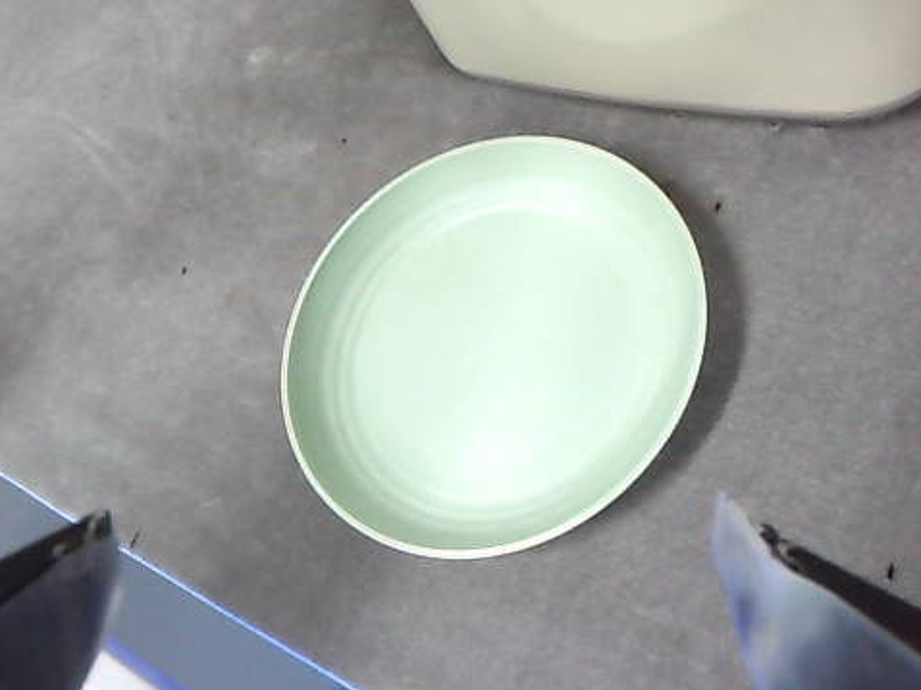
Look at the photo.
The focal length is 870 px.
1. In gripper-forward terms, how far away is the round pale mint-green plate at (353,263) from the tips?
approx. 0.302 m
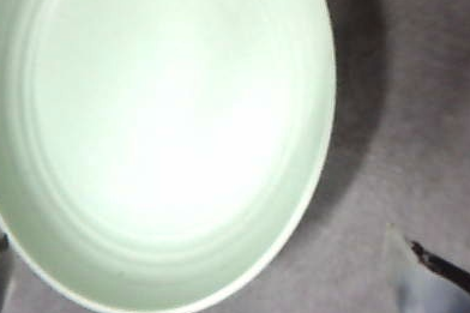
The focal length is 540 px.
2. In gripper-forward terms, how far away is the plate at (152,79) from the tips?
approx. 0.127 m
